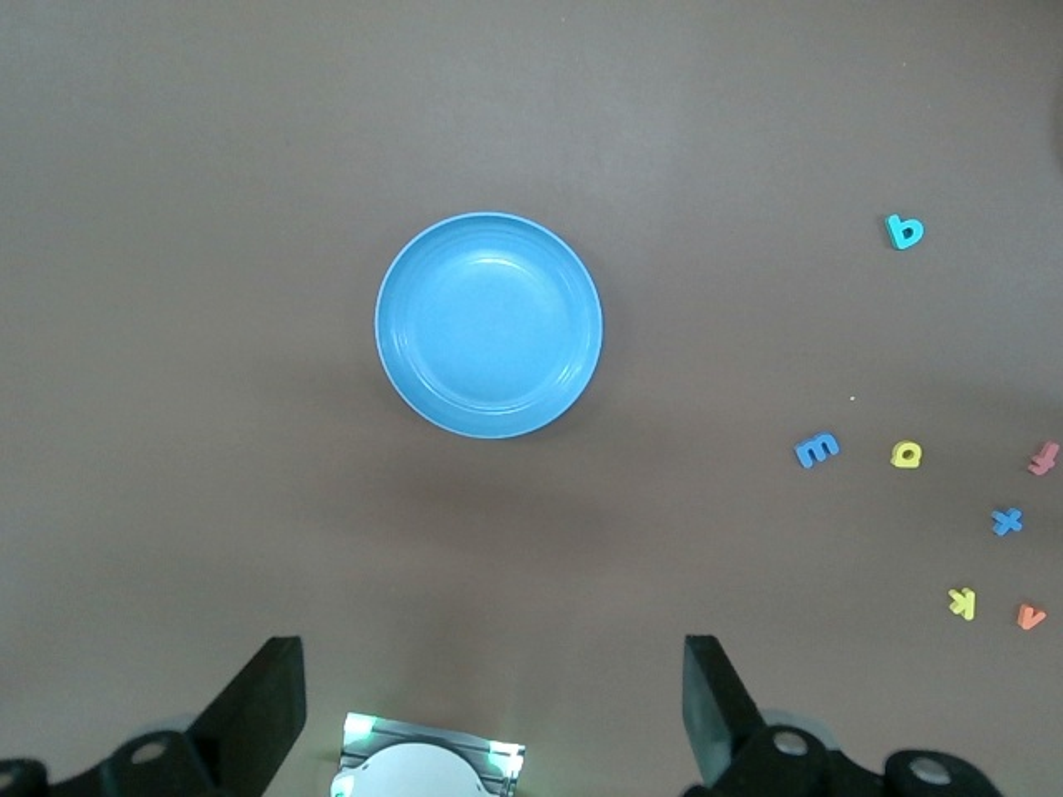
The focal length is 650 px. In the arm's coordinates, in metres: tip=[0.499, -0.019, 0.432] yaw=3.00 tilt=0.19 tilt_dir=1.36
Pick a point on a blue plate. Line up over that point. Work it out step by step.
Blue plate: at (490, 326)
Spot straight below the gripper: (530, 343)
Offset right in the picture ≈ -0.036 m
Offset up in the picture ≈ 0.016 m
Picture right, in the arm's axes = (cos(yaw), sin(yaw)) = (cos(3.00), sin(3.00)) = (-0.990, 0.141)
Picture up, in the arm's axes = (-sin(yaw), cos(yaw)) = (-0.141, -0.990)
Move = offset right × picture right + offset up × picture up = -0.036 × (-0.990, 0.141) + 0.016 × (-0.141, -0.990) = (0.033, -0.021) m
Goal = tip + move = (0.499, -0.019) + (0.033, -0.021) = (0.532, -0.040) m
Distance to move = √(0.033² + (-0.021)²) = 0.039 m
Lined up to begin with (within 0.02 m)? 0.039 ≥ 0.02, so no
